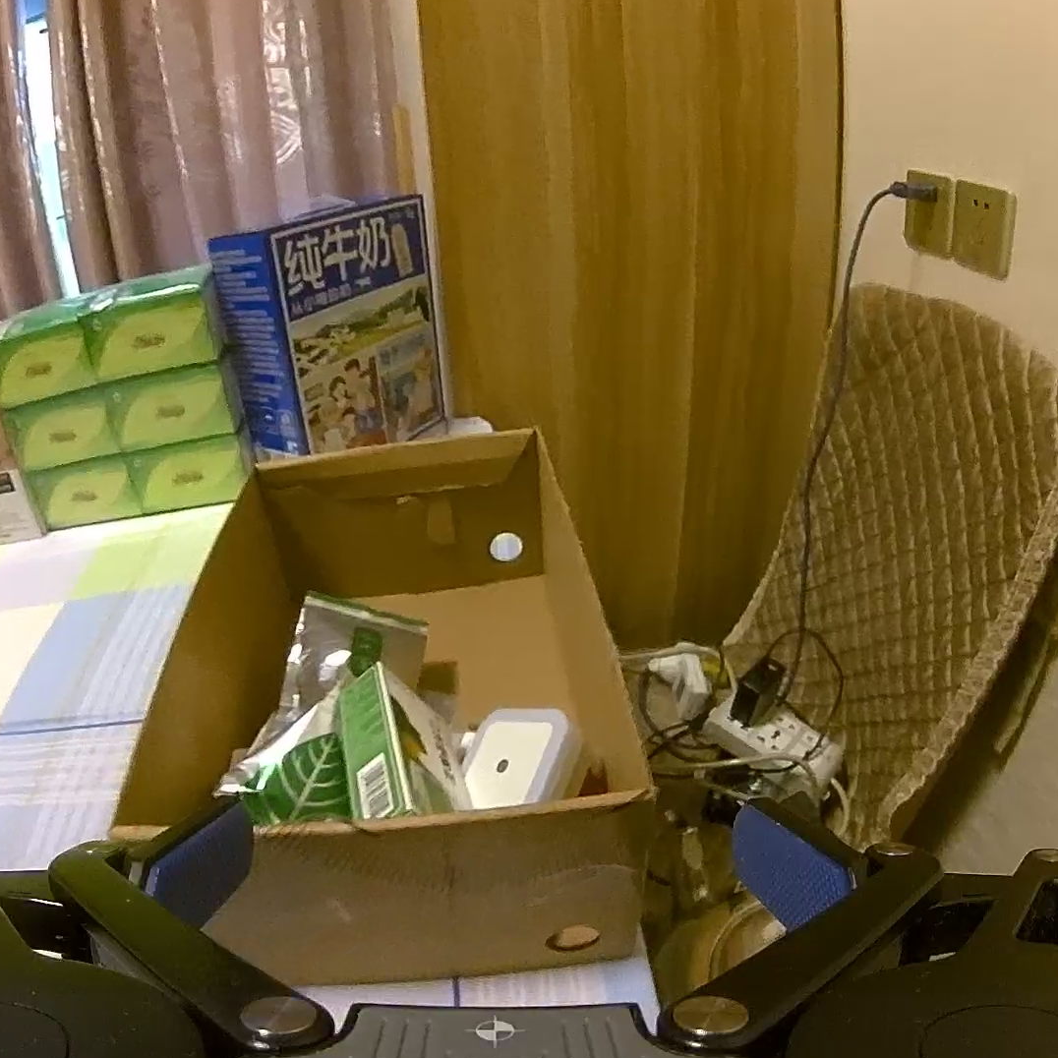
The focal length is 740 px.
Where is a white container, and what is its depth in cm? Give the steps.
Pixel: (521, 754)
Edges: (463, 762), (580, 751)
Apparent span = √((580 - 463)² + (762 - 751)²) = 118 px
True span ≈ 5.7 cm
Distance = focal length · true span / apparent span = 740 · 5.7 / 118 = 35.7 cm
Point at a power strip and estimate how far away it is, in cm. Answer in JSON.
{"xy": [772, 734], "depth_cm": 76.5}
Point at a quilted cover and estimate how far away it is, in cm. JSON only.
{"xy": [939, 538], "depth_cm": 60.6}
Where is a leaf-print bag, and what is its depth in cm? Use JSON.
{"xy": [300, 774], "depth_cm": 34.9}
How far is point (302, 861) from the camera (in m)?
0.261
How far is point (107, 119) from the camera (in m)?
1.127
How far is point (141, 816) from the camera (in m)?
0.257
